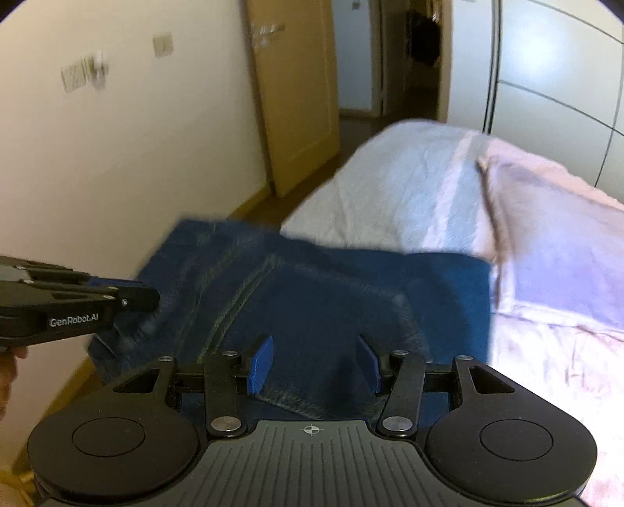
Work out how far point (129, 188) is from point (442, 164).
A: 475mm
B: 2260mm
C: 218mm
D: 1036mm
D
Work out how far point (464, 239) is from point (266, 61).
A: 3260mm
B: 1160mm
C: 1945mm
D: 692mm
B
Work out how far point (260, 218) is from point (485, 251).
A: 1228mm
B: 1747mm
A
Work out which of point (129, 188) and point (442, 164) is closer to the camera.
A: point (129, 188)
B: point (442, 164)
B
